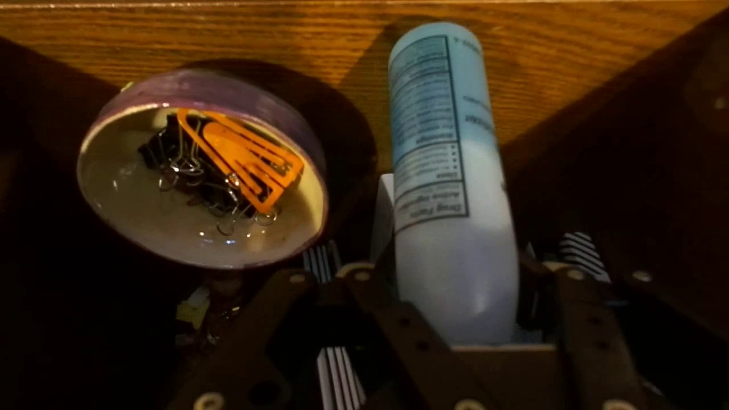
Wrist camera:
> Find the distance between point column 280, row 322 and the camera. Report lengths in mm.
107 mm
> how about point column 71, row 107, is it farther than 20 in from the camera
No
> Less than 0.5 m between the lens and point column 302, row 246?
Yes
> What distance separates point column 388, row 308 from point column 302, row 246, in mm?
129 mm
